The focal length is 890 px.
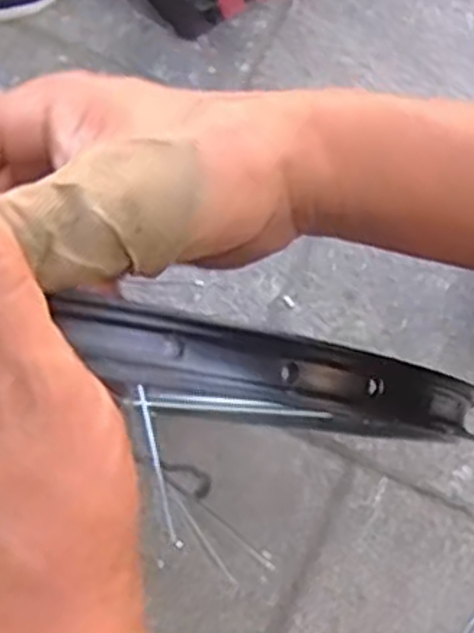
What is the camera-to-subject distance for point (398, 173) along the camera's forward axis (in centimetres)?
29.1

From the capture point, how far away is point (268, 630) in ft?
2.427

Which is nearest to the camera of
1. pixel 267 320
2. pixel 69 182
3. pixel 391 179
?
pixel 69 182

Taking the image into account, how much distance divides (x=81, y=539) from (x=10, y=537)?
1.7 cm

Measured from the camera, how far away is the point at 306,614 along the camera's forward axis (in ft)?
2.434

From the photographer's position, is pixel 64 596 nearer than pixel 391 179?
Yes

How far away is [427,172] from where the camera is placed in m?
0.288

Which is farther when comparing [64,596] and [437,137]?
[437,137]

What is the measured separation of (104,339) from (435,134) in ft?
0.411

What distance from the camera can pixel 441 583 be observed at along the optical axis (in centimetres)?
74.8

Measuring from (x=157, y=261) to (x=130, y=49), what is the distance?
642 millimetres

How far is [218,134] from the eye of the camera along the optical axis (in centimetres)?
28.0

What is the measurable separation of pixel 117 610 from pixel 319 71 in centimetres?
69.3

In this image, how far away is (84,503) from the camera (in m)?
0.236

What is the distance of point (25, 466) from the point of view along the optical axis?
23.2cm

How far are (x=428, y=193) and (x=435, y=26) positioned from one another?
0.626 meters

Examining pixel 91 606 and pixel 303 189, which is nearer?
pixel 91 606

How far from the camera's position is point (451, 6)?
859 mm

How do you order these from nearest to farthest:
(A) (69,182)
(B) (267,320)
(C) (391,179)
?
(A) (69,182), (C) (391,179), (B) (267,320)

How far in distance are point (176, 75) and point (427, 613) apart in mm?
537

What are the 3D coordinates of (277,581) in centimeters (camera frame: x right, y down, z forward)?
(3.5, 22.2, 74.7)

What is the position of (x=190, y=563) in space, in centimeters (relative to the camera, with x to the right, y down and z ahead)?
(-3.7, 20.4, 74.5)

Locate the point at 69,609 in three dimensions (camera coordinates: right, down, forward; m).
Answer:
(-0.042, 0.074, 0.231)
